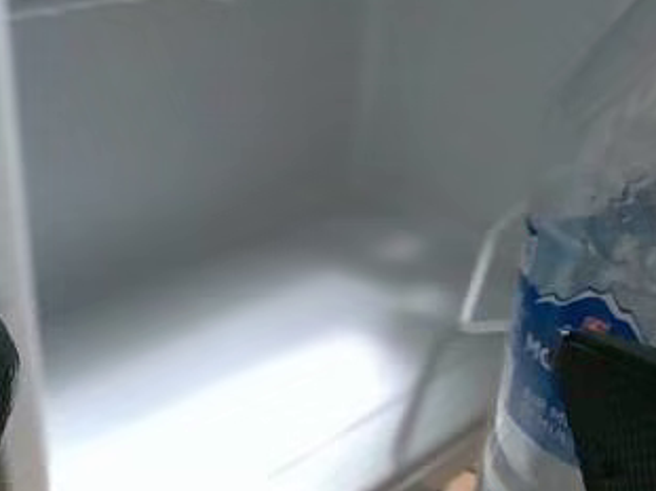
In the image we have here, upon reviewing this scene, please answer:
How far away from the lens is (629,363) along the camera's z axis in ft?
0.312

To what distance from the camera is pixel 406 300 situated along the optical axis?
1.567ft

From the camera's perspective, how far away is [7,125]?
0.167 metres

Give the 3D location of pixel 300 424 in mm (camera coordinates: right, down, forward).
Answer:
(-13, 81, 389)

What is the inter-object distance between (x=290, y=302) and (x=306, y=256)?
0.160 feet

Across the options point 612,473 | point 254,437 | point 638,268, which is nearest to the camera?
point 612,473

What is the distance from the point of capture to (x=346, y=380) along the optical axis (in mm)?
418

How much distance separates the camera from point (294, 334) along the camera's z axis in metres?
0.438

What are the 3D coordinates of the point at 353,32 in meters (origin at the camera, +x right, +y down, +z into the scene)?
(0.013, -0.126, 0.524)

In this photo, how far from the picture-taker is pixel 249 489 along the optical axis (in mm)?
353

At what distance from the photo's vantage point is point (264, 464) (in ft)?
1.198

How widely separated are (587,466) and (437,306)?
14.88 inches

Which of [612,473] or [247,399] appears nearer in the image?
[612,473]

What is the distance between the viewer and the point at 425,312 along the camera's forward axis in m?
0.471

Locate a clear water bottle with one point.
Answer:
[591,285]

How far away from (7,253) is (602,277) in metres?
0.121

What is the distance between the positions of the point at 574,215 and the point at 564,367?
0.234 feet

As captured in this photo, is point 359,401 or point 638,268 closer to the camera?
point 638,268
